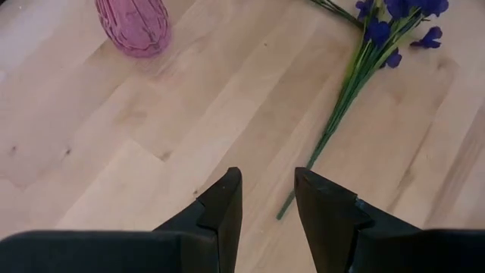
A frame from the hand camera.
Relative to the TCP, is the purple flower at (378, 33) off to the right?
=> yep
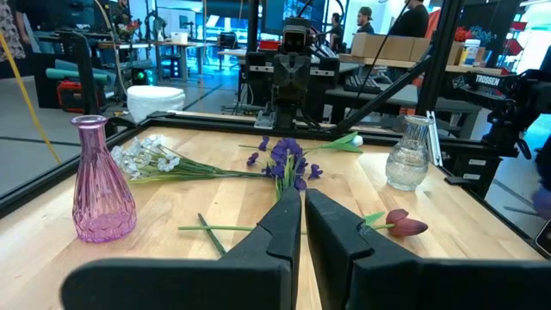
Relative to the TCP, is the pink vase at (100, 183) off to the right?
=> nope
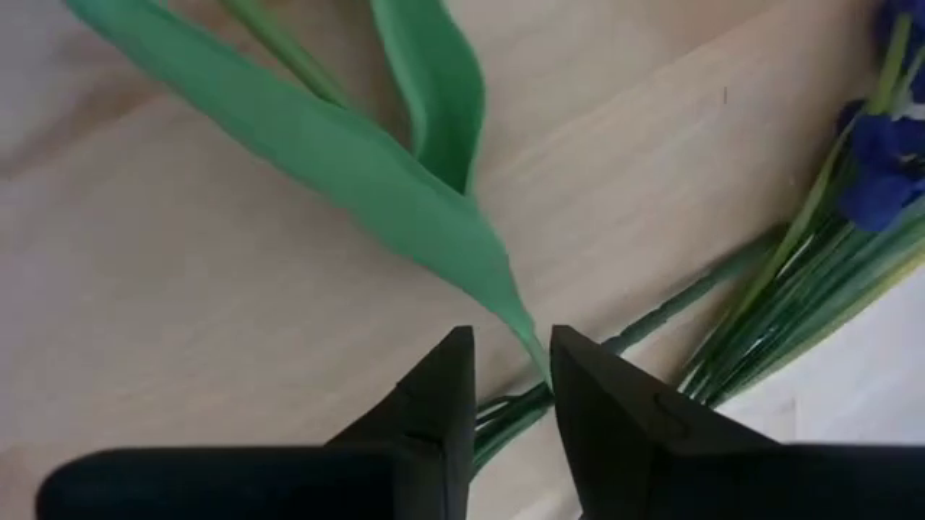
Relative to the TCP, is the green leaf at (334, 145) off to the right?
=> nope
